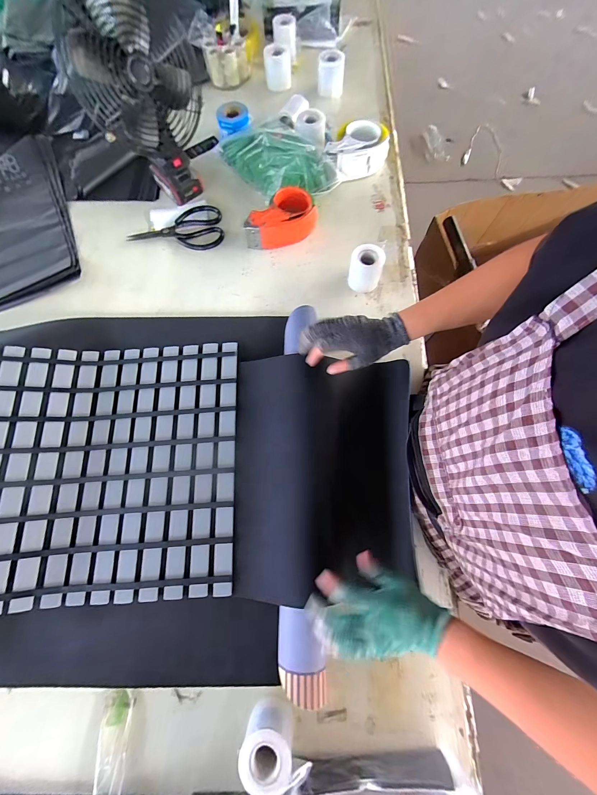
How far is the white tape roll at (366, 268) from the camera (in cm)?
58.8
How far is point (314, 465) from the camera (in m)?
0.47
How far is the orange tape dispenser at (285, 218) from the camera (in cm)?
63.4
